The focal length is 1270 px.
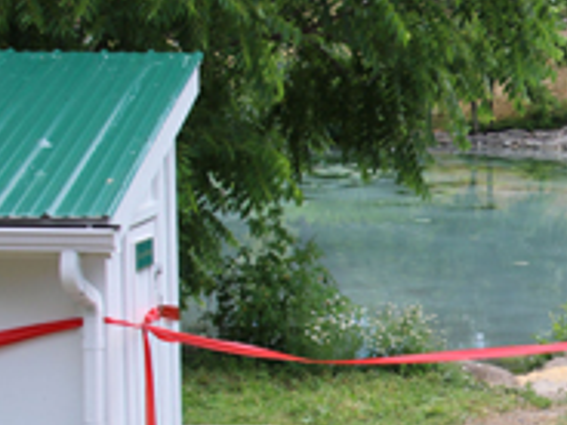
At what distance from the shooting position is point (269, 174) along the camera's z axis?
9.03 m

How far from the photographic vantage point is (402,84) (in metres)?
9.65

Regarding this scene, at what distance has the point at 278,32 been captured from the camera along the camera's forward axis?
8.97 m

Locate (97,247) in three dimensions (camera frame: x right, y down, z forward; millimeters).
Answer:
(-688, 136, 4981)

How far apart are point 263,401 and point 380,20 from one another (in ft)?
8.84

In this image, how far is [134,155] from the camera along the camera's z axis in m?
5.39

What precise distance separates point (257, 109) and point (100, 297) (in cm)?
473

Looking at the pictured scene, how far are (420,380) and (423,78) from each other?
2.17m

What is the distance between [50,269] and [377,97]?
5.17m

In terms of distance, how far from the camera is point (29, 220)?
5040 mm

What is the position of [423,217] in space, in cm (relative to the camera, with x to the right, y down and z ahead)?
(235, 7, 2142)

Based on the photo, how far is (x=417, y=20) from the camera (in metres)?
9.09

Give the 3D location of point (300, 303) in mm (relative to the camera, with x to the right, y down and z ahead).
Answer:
(134, 696, 9837)

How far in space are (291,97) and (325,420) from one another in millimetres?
3557

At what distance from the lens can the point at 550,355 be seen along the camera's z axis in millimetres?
10359

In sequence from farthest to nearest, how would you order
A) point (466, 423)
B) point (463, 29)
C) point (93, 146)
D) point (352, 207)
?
point (352, 207)
point (463, 29)
point (466, 423)
point (93, 146)

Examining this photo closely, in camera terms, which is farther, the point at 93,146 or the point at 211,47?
the point at 211,47

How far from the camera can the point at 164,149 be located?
19.0 feet

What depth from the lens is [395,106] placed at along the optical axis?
10031 millimetres

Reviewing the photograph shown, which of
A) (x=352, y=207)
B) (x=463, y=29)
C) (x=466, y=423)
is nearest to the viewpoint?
(x=466, y=423)

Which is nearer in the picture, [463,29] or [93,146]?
[93,146]

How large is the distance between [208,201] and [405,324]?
187 centimetres

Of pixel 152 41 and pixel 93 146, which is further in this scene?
pixel 152 41
